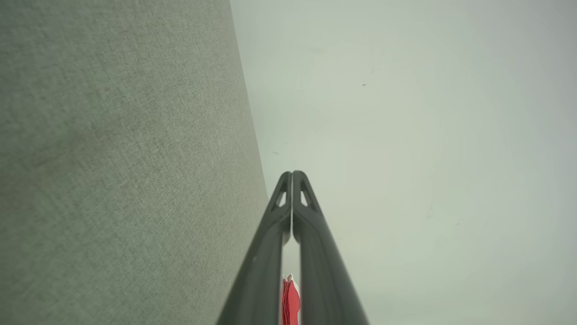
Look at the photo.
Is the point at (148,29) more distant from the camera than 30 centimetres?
no
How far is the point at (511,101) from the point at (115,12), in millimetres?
approx. 743 millimetres
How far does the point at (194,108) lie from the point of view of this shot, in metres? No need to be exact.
approx. 0.23 metres
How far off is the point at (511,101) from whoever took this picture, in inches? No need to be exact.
approx. 19 inches
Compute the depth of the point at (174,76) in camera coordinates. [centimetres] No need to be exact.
approx. 20 centimetres
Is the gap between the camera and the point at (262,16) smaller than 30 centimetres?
no
